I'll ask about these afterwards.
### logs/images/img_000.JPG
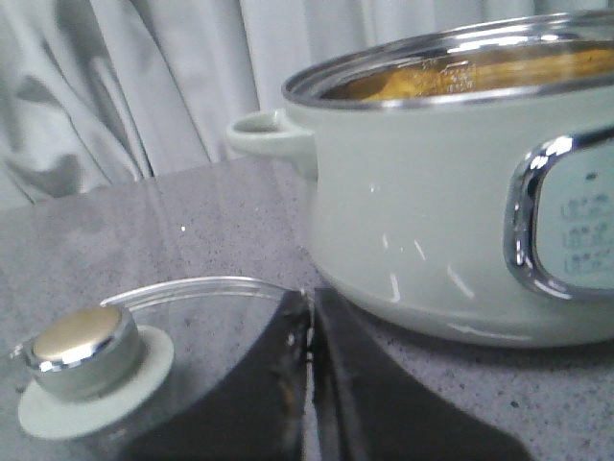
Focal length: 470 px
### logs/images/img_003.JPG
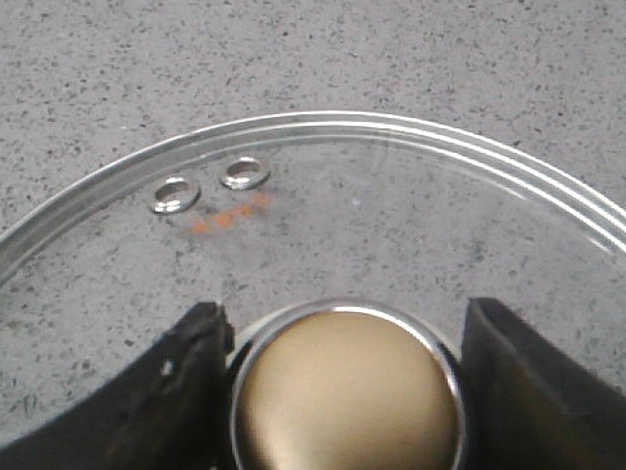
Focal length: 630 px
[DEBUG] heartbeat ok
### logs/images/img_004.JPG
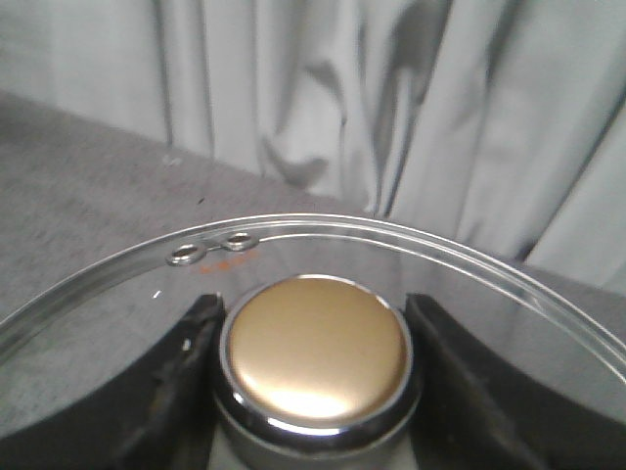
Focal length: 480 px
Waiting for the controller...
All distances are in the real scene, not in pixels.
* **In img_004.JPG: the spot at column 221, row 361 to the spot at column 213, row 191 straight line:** 0.47 meters
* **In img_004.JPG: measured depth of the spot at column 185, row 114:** 0.58 meters
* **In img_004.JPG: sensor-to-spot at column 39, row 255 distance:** 0.43 meters
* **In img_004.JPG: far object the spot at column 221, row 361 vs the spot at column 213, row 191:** The spot at column 213, row 191
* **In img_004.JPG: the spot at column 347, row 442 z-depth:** 0.08 meters
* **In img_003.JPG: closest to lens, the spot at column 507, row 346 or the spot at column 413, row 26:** The spot at column 507, row 346
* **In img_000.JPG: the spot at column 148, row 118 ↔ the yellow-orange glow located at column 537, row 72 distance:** 0.45 meters
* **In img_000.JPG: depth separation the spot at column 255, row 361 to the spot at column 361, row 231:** 0.15 meters
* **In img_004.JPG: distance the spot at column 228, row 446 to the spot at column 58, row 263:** 0.39 meters
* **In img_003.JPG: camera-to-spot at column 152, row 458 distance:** 0.07 meters
